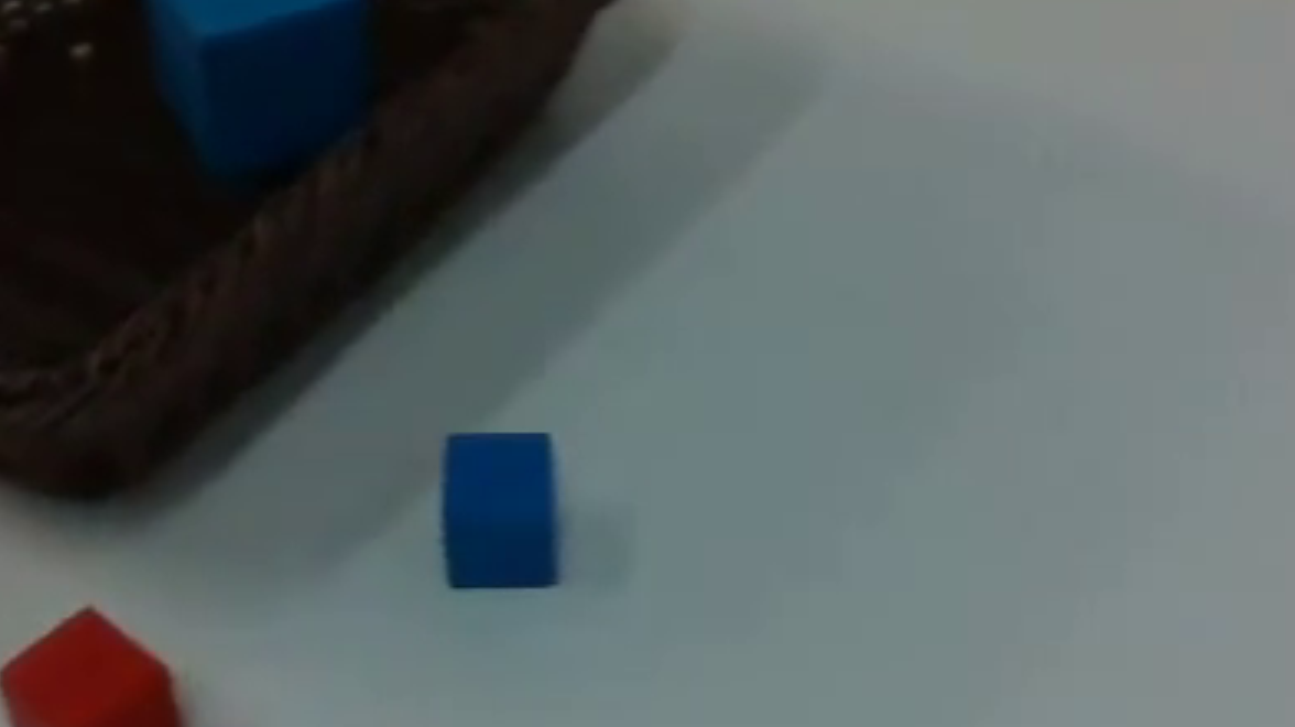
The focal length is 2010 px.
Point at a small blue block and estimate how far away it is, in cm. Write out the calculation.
Pixel: (497, 484)
Edges: (500, 434), (500, 586)
Size in pixels = 586 − 434 = 152 px
Actual size ≈ 3.9 cm
Depth = focal length × actual size / size in pixels = 2010 × 3.9 / 152 = 51.6 cm
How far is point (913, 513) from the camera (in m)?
0.530
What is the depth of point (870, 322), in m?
0.580
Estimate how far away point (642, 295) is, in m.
0.589
